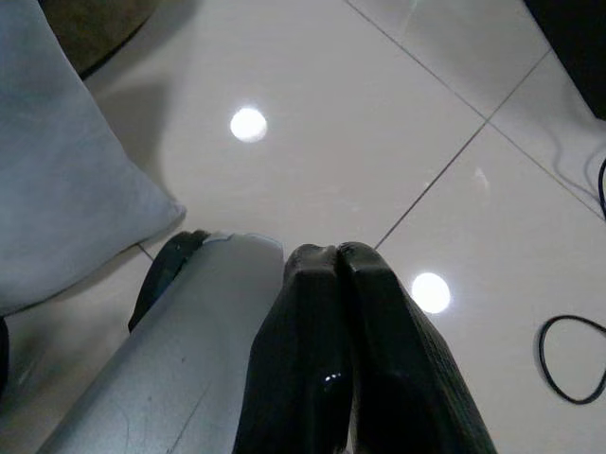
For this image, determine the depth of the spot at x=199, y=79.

626 mm

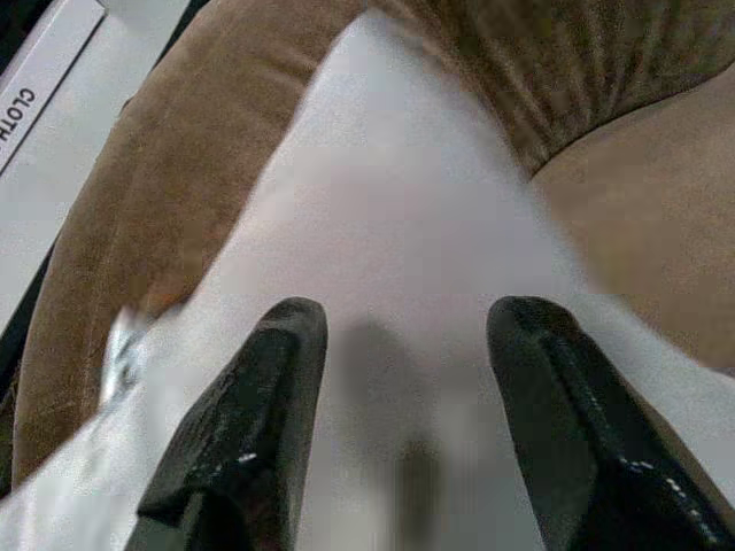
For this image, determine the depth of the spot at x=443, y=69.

465 mm

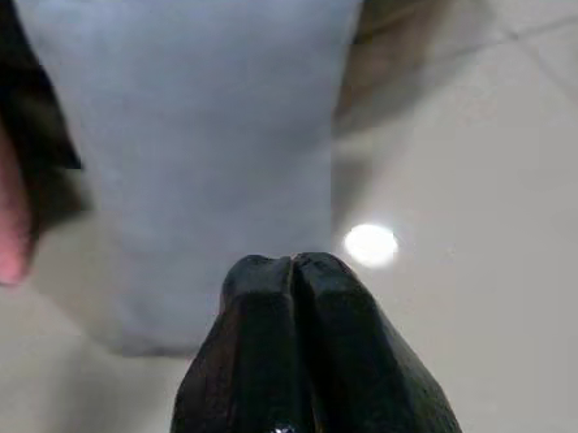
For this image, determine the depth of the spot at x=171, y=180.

420 mm

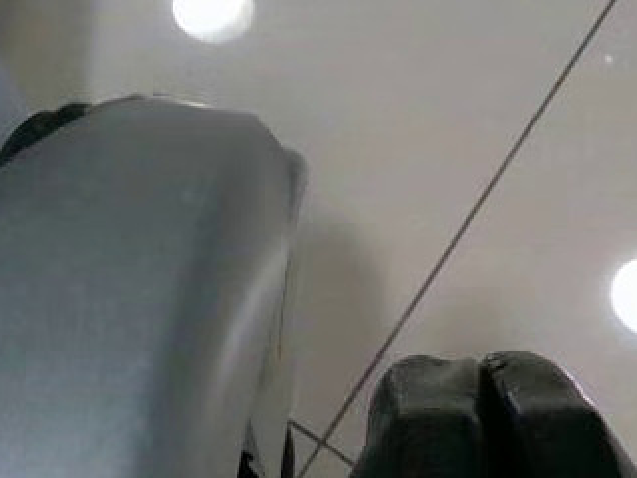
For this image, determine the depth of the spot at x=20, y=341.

118 mm

